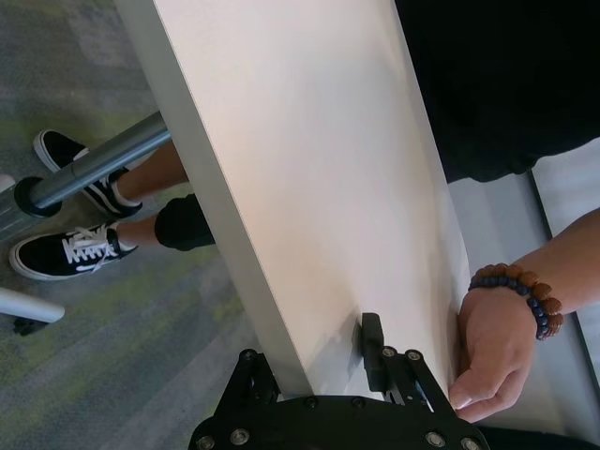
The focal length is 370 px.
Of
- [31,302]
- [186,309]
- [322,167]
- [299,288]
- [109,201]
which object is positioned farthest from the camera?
[186,309]

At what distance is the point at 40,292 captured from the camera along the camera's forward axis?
2.424 ft

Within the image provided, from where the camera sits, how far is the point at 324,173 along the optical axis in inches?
7.17

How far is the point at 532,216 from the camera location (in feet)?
3.713

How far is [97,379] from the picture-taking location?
0.781m

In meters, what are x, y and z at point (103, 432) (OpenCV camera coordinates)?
(-0.410, 0.429, 0.763)

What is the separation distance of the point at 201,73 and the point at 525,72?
0.425 meters

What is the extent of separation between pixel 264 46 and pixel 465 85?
38.3 cm

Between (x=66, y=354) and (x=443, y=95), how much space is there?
83.6 cm

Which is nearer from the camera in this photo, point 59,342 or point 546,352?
point 59,342

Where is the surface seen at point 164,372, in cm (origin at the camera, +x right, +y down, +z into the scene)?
(-33.7, 36.2, 91.3)

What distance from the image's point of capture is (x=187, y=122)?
0.118m

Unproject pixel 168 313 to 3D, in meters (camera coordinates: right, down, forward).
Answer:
(-0.347, 0.228, 0.971)

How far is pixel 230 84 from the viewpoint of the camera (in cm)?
13.2

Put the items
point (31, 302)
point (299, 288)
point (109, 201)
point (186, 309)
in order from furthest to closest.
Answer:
1. point (186, 309)
2. point (109, 201)
3. point (31, 302)
4. point (299, 288)

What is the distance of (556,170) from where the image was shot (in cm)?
106.7

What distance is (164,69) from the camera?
115mm

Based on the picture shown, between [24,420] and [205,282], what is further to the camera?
[205,282]

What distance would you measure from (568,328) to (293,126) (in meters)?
1.369

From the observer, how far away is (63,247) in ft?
2.441

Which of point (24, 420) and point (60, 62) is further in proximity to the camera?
point (60, 62)

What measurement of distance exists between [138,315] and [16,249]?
0.303 meters

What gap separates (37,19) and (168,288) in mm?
732
